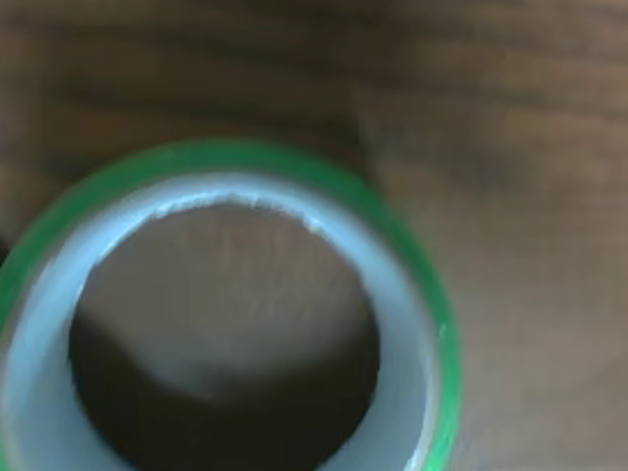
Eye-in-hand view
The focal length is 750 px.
Prompt: what depth is point <484, 72> at
Response: I'd say 8 inches.

Prompt: From where this photo was taken, how far away is the green tape roll at <217, 384>?
Response: 7 inches from the camera.

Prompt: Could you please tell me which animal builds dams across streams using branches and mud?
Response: The beaver builds dams across streams using branches and mud.

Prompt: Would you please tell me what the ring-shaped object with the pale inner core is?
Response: It is a roll of green tape.

Prompt: I want to know how far point <258, 329> is from the camera.
Response: Somewhere near 7 inches.

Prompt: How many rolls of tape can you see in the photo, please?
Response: Just one

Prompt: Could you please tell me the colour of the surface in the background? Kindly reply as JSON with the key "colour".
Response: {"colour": "brown"}

